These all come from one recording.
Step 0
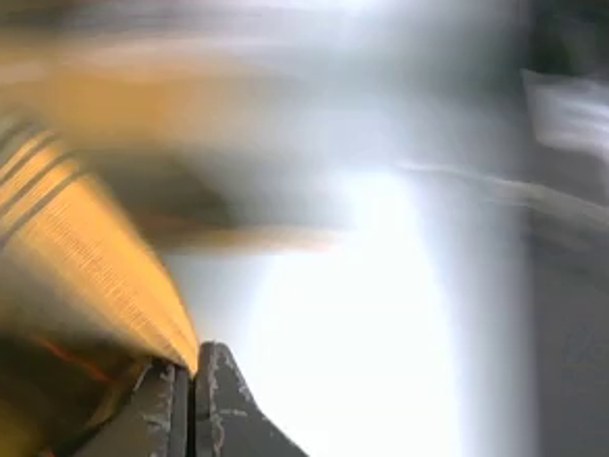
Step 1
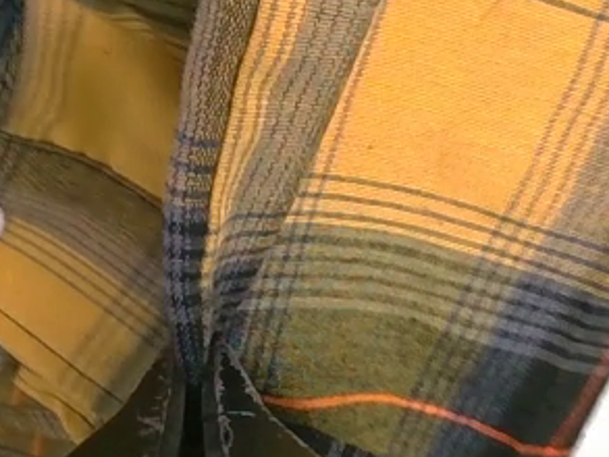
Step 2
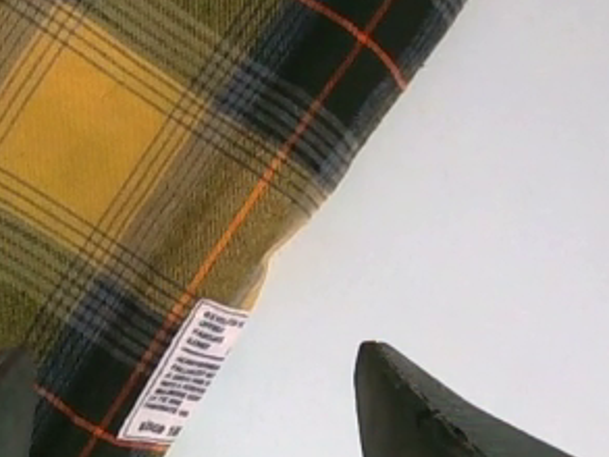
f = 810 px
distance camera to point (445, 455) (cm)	10
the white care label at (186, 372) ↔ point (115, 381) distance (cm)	2
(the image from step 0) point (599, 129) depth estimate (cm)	47
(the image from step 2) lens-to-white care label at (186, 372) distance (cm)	24
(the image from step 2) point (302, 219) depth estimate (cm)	25
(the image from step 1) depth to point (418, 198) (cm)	16
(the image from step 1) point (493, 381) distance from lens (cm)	18
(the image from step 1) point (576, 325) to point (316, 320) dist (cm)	6
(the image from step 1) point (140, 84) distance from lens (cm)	18
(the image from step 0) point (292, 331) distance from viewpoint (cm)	41
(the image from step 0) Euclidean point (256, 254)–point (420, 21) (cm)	16
